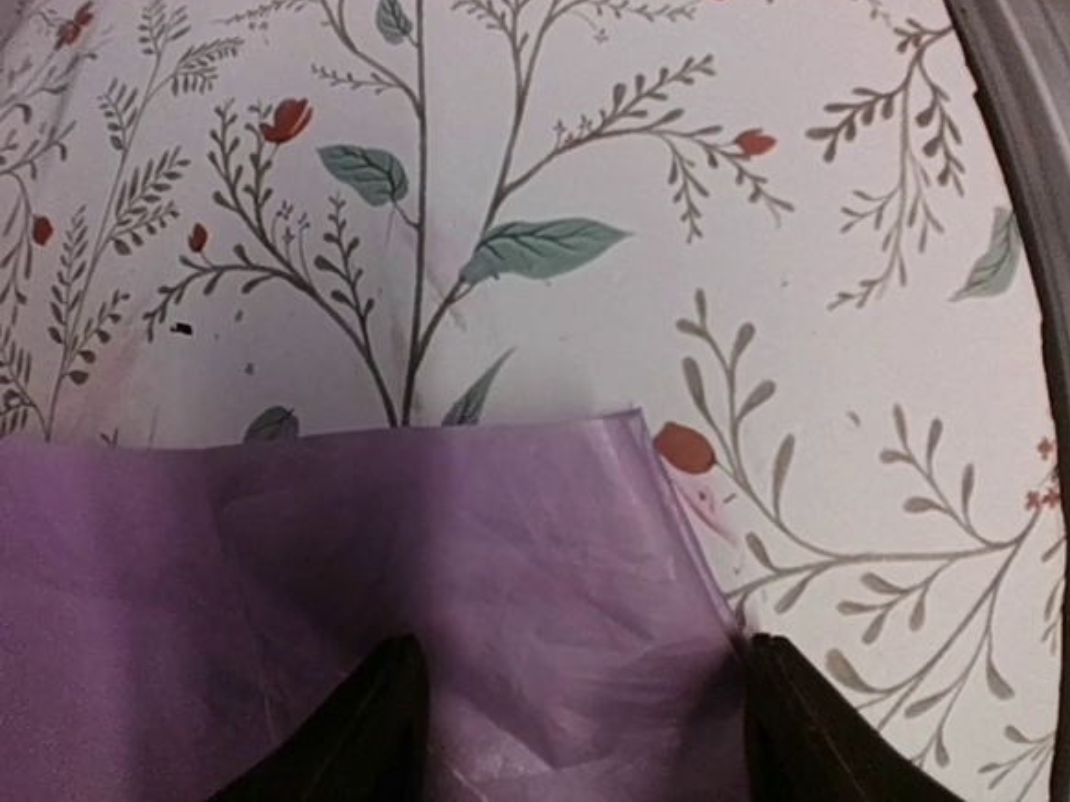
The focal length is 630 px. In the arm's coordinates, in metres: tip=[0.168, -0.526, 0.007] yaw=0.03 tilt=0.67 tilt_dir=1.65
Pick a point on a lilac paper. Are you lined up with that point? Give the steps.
Lilac paper: pixel (190, 595)
Where the gripper would land if lowered vertically: (585, 668)
Gap right in the picture ~ -0.078 m
Gap up in the picture ~ 0.006 m
Picture right, in the arm's axes = (cos(yaw), sin(yaw)) = (cos(0.03), sin(0.03)) = (1.000, 0.030)
Picture up, in the arm's axes = (-sin(yaw), cos(yaw)) = (-0.030, 1.000)
Move = gap right * picture right + gap up * picture up = -0.078 * (1.000, 0.030) + 0.006 * (-0.030, 1.000) = (-0.078, 0.004) m
Goal = tip + move = (0.168, -0.526) + (-0.078, 0.004) = (0.090, -0.522) m
Distance to move = sqrt((-0.078)**2 + 0.004**2) = 0.078 m
Lined up (within 0.02 m)? 0.078 >= 0.02, so no
